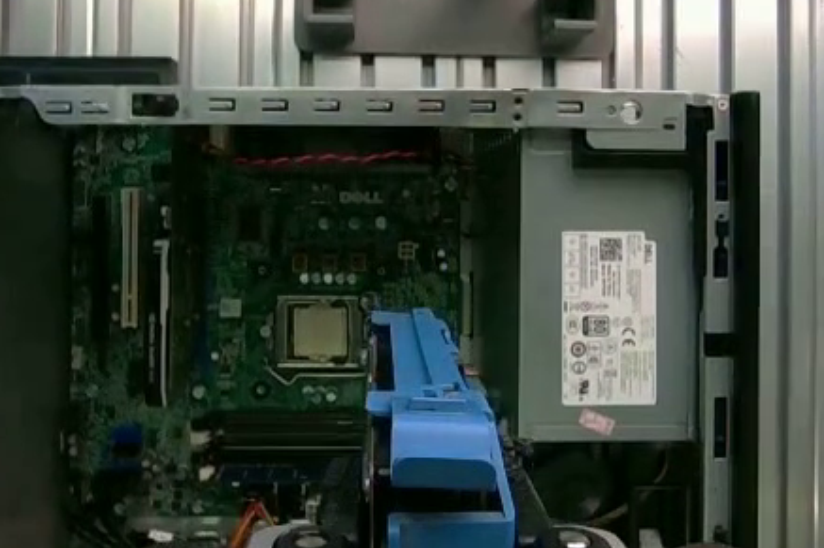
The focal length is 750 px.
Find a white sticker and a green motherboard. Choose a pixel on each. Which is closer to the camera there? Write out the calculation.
White sticker: at (606, 262), depth: about 33.2 cm
Green motherboard: at (229, 275), depth: about 46.8 cm
Depths: 33.2 < 46.8
Closer to the camera: white sticker
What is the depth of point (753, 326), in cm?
32.0
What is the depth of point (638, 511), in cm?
33.8
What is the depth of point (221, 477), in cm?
45.1
